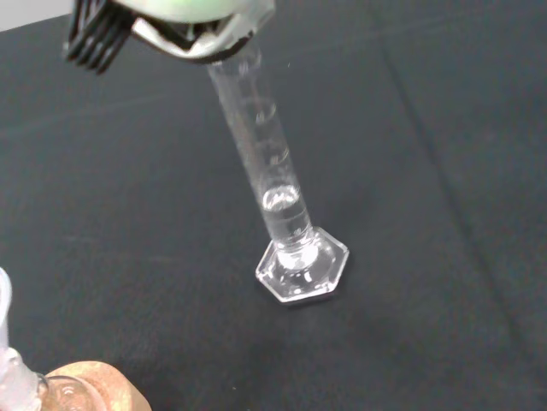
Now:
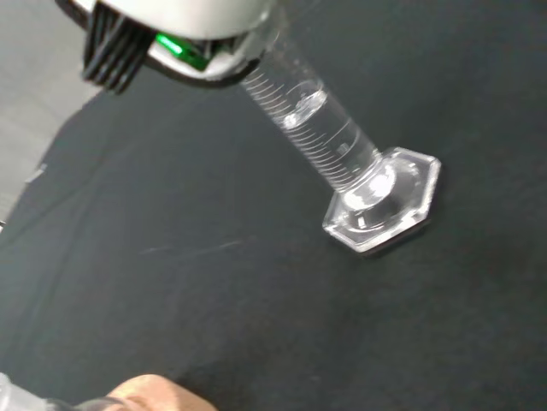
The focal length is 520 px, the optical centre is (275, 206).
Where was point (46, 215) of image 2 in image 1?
out of view
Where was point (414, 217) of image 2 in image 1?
[324, 287]
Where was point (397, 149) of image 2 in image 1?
[320, 231]
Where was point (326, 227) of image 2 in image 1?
[258, 274]
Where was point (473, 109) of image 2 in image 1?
[377, 218]
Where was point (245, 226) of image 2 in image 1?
[180, 248]
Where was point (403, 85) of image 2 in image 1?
[329, 175]
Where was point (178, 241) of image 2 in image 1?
[107, 239]
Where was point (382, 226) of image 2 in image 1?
[300, 287]
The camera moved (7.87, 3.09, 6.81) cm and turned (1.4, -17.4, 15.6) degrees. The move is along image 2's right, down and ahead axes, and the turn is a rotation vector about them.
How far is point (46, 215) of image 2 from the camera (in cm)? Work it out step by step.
Match in image 1: out of view, so can't triangulate
Depth: about 64.2 cm
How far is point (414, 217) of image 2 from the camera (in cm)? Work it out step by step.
Match in image 1: (324, 287)
Lens distortion: small
Without the rotation = (324, 287) rotated by (-1.4, 17.4, -15.6) degrees = (517, 267)
Parallax in x = 517 - 414 = 103 px
Pixels from centre = 517 - 275 = 242 px
Depth = (focal length * move right - pixels from centre * move ahead) / parallax = (520 * 7.87 - 242 * 6.81) / 103 = (4092.4 - 1648.02) / 103 = 2444.38 / 103 = 23.7 cm
